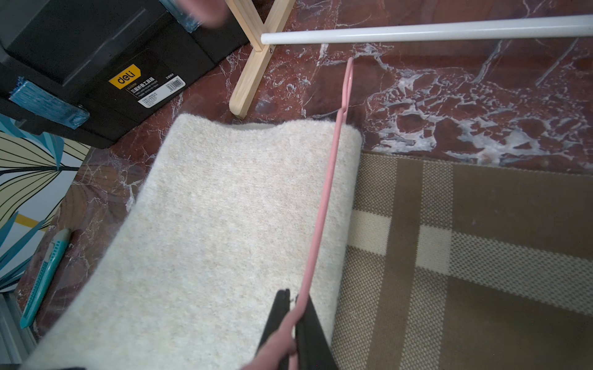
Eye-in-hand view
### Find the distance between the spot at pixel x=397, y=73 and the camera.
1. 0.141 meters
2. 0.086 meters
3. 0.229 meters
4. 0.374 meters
3

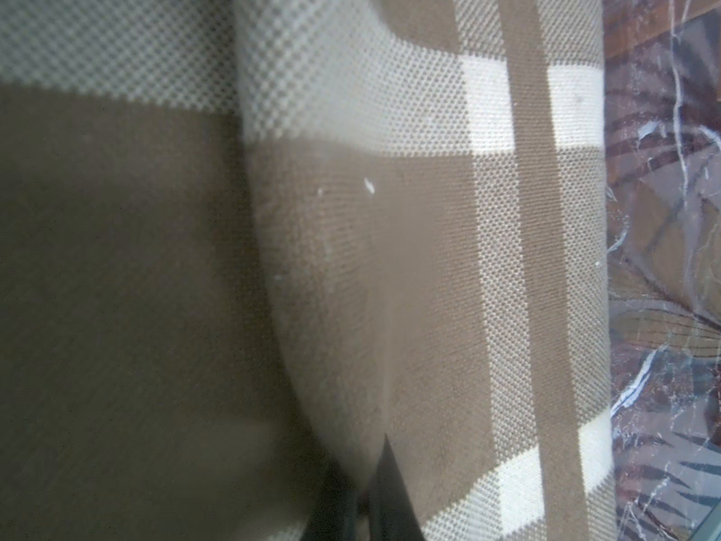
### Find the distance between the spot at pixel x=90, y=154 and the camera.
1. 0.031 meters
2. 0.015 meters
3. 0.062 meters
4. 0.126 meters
3

